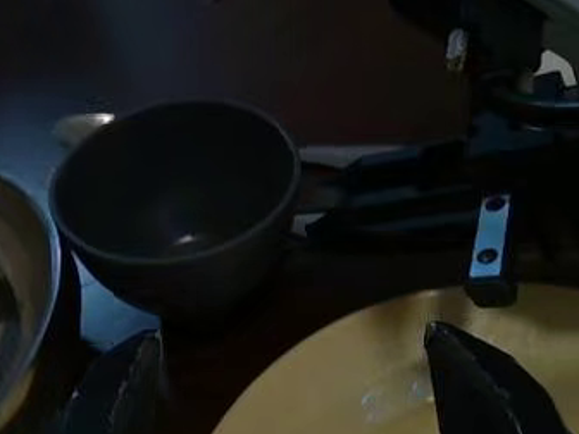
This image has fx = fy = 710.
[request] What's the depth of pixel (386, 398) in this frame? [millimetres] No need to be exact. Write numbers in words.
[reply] two hundred thirty-six millimetres
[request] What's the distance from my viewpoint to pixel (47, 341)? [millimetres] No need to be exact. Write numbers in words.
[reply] two hundred thirteen millimetres
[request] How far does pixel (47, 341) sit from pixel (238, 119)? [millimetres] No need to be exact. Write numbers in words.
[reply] one hundred fourteen millimetres
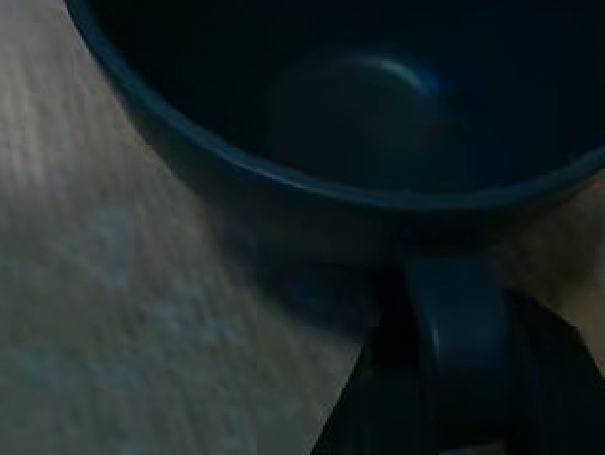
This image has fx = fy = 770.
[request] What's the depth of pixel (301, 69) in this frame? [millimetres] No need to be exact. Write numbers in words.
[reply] one hundred sixty-four millimetres
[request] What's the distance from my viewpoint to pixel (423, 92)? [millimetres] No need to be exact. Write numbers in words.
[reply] one hundred sixty-six millimetres
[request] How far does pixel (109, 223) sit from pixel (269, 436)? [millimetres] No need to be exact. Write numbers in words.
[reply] fifty-seven millimetres
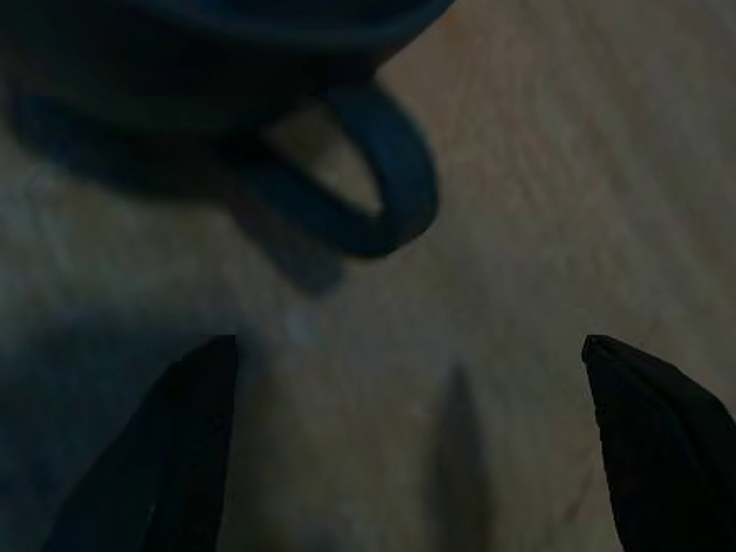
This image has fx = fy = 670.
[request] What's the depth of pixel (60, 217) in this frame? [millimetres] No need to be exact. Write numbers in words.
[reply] one hundred eighteen millimetres
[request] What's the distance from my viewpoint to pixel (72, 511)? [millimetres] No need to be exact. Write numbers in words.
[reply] sixty-nine millimetres
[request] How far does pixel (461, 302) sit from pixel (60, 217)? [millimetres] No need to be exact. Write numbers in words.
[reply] eighty-six millimetres
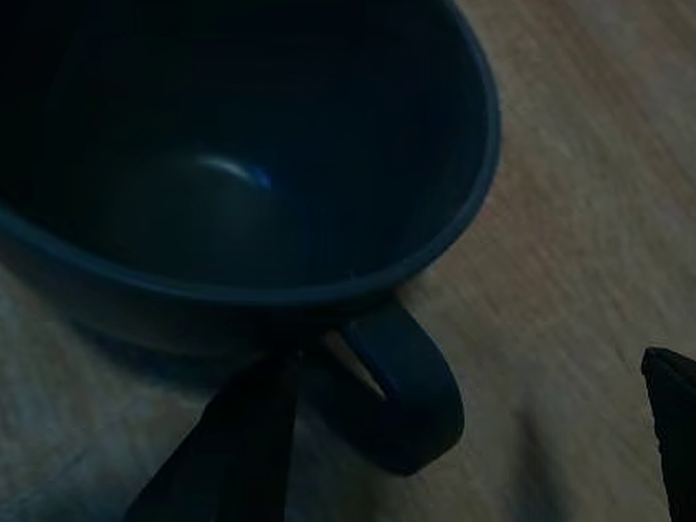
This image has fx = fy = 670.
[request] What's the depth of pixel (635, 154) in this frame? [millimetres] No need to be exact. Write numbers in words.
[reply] two hundred twenty-four millimetres
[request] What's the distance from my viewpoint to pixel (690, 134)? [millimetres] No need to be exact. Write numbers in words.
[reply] two hundred forty millimetres
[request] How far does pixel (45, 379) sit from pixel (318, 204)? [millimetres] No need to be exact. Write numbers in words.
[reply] sixty-seven millimetres
